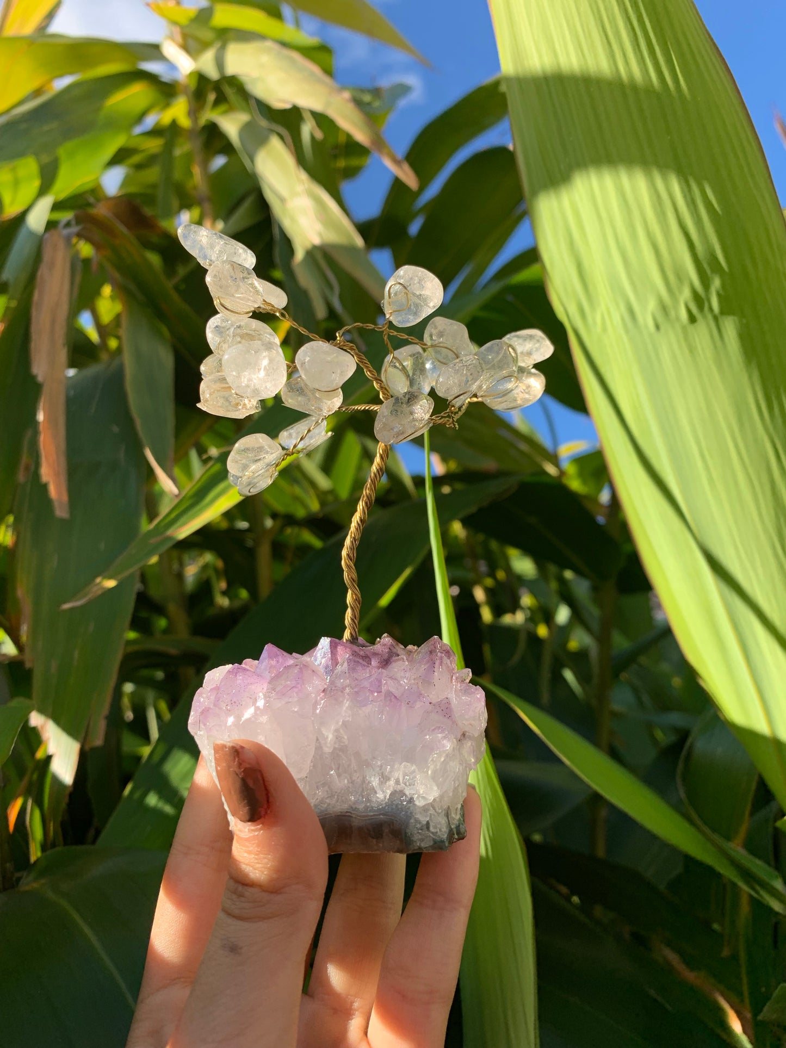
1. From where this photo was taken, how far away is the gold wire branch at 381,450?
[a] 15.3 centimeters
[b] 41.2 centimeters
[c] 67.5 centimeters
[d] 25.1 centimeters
d
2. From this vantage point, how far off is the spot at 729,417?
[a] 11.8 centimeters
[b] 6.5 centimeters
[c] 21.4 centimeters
c
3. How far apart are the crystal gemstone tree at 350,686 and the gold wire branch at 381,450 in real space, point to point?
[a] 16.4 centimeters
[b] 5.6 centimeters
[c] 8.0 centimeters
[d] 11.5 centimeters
b
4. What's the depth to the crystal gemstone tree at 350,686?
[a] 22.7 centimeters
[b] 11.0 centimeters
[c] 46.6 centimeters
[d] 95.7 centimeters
a
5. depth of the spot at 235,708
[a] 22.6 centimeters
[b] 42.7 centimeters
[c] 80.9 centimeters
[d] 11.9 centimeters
a
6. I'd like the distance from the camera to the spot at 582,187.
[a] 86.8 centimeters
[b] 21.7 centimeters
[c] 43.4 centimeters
b
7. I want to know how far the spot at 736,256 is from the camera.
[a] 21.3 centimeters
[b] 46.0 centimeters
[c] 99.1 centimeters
a
